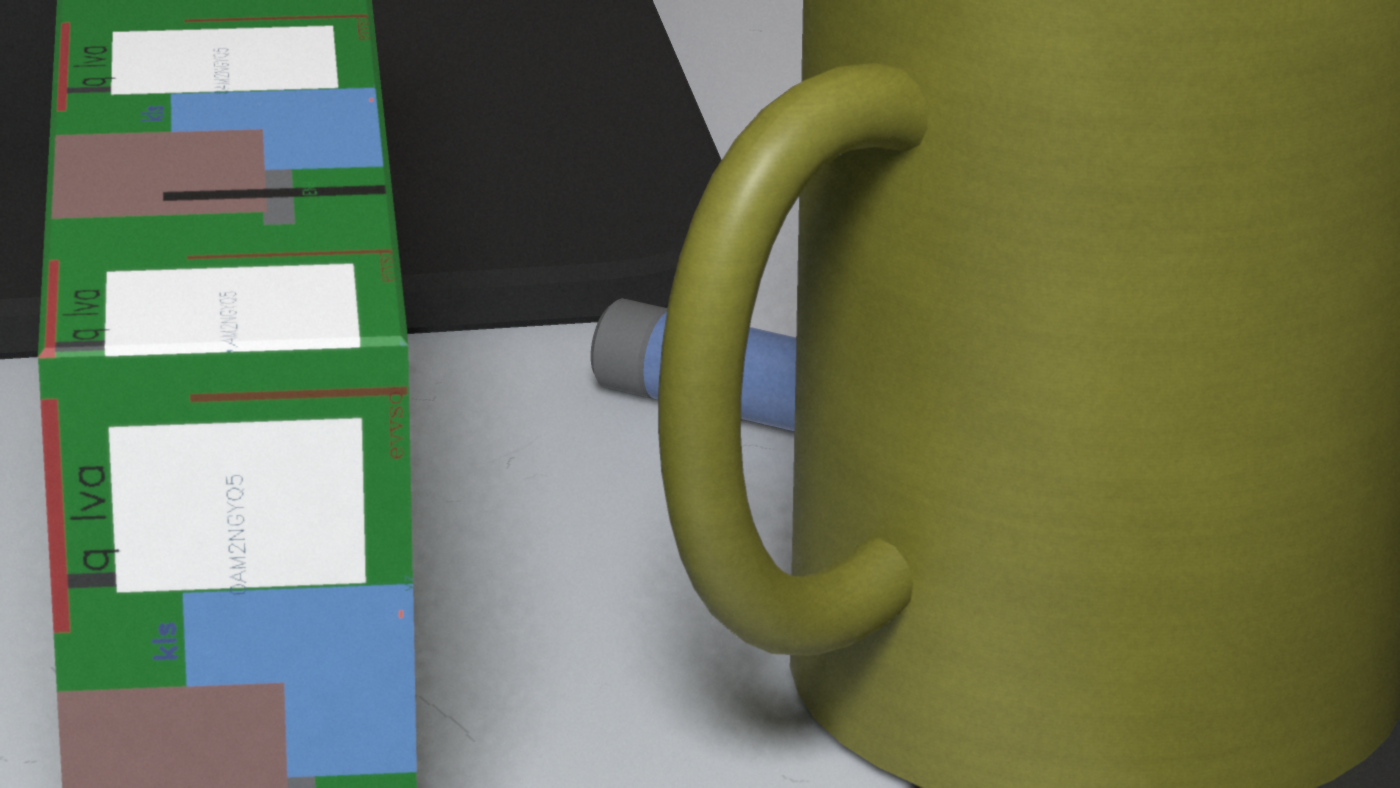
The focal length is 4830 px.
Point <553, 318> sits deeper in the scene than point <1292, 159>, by seventeen centimetres.
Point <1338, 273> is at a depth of fifty-eight centimetres.
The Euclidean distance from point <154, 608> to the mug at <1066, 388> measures twelve centimetres.
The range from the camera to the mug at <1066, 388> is fifty-eight centimetres.
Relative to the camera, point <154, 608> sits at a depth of fifty-four centimetres.
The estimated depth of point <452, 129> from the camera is seventy-nine centimetres.
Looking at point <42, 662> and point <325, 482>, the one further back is point <42, 662>.
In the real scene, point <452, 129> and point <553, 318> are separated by six centimetres, point to point.
